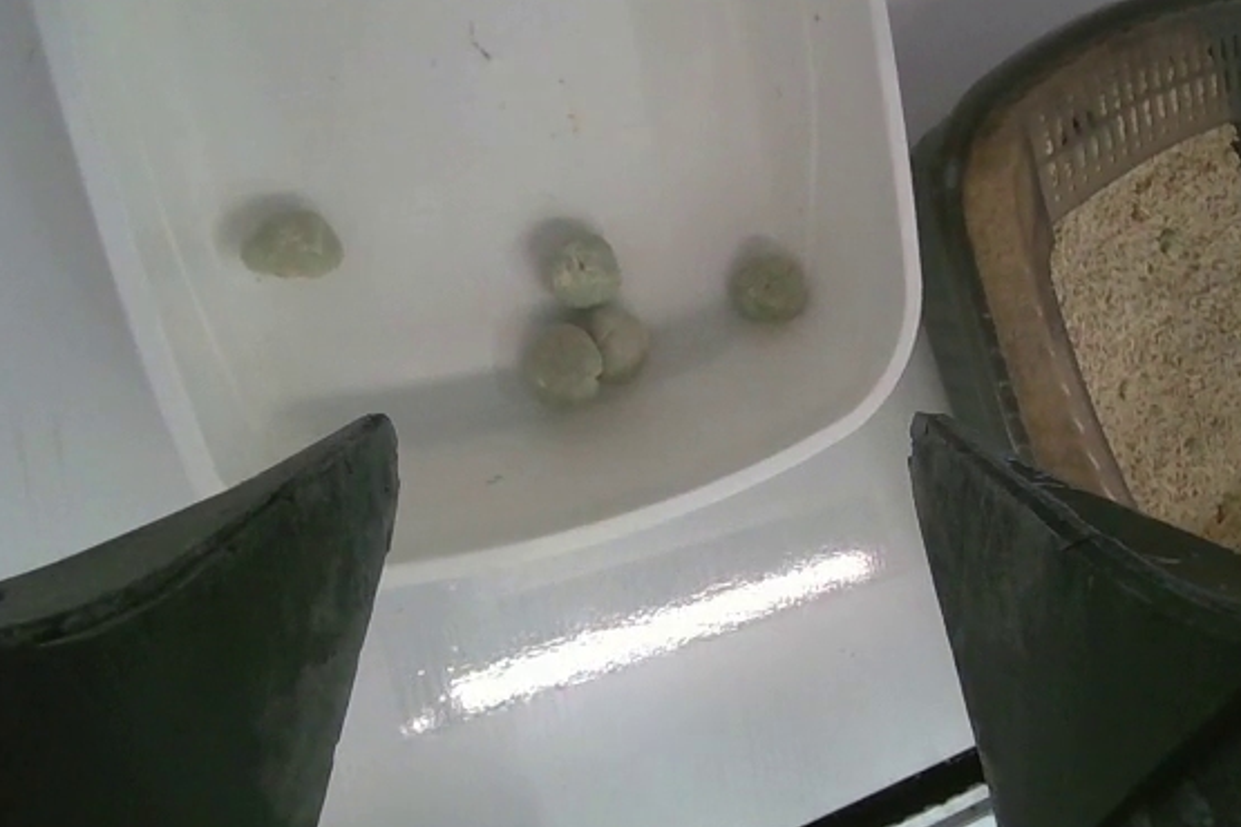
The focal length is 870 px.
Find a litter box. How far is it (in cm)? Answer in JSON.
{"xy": [620, 32], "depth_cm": 37.9}
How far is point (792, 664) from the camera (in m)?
0.431
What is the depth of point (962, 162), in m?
0.377
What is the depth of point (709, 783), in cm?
41.5
